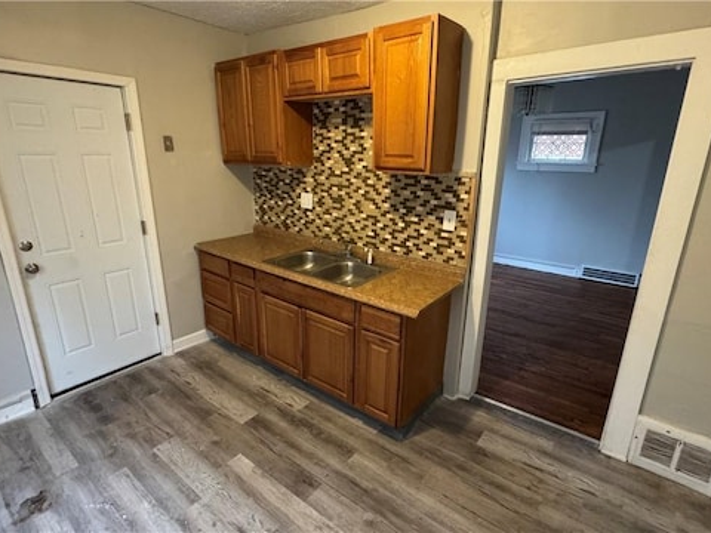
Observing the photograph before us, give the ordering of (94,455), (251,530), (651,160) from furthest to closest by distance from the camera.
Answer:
(651,160)
(94,455)
(251,530)

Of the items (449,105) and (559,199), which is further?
(559,199)

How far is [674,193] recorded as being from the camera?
1711 mm

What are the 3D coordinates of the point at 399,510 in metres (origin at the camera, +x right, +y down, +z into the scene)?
(0.20, 1.15, 1.80)

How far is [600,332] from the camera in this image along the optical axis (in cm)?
362

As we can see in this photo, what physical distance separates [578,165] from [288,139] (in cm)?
405

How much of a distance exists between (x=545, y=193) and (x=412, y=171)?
13.1 ft

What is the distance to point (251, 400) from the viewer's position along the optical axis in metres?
2.54

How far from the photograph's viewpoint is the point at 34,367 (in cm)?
235

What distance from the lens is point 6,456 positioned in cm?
203

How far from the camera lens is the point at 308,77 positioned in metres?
2.39

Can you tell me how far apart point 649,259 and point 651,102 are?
12.1ft

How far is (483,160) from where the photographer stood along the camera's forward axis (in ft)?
7.09

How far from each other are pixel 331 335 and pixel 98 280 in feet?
5.58

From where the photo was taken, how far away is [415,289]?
2158mm

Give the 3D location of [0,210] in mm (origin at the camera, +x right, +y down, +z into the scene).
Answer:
(-1984, -310, 2081)

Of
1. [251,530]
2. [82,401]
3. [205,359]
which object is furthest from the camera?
[205,359]

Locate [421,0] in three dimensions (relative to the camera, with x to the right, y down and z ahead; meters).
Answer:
(0.37, -1.50, 2.14)

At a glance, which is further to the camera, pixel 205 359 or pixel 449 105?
pixel 205 359

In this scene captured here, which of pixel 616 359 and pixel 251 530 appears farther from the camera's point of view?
pixel 616 359

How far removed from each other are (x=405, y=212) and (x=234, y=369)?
68.8 inches

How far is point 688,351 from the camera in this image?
183cm

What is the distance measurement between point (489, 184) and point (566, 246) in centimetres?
377
